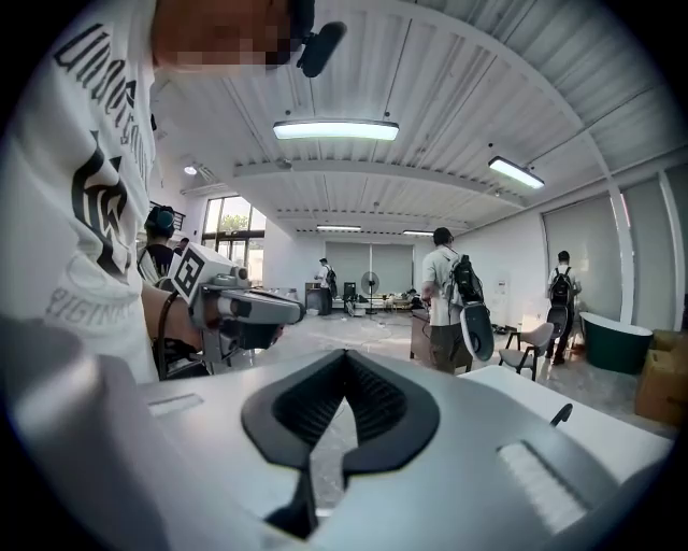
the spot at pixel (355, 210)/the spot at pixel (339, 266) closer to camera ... spot at pixel (355, 210)
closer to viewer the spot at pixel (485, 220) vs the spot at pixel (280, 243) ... spot at pixel (485, 220)
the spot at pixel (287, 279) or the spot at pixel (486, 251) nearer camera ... spot at pixel (486, 251)
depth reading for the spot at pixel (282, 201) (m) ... 3.43
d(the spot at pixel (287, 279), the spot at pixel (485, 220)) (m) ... 6.52
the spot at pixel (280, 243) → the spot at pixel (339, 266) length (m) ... 2.38
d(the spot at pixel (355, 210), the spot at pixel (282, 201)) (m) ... 1.79
